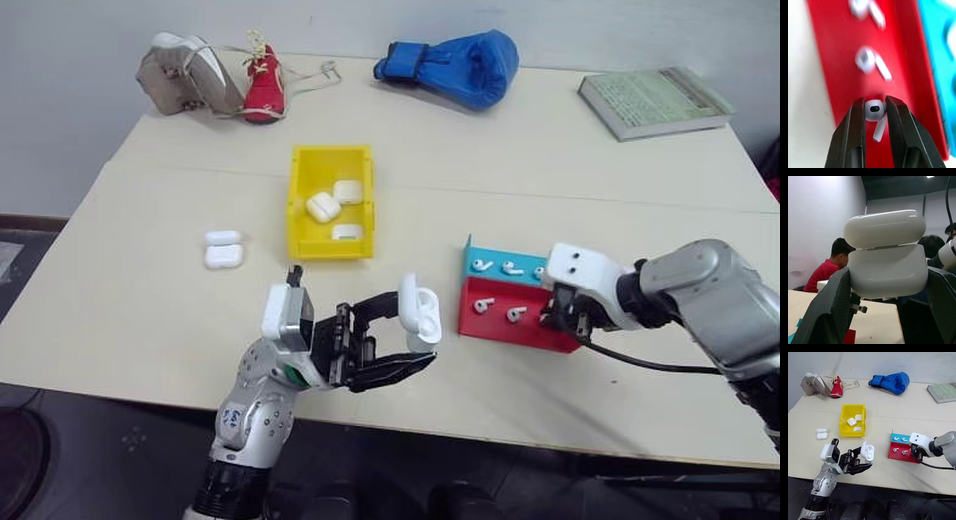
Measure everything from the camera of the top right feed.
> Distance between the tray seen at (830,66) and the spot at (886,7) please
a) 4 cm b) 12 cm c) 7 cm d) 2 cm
c
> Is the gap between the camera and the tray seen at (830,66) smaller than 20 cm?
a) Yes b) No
a
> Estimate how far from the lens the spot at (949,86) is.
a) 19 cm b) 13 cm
b
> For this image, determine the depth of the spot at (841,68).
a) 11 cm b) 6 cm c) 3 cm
a
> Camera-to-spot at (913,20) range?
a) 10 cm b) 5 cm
a
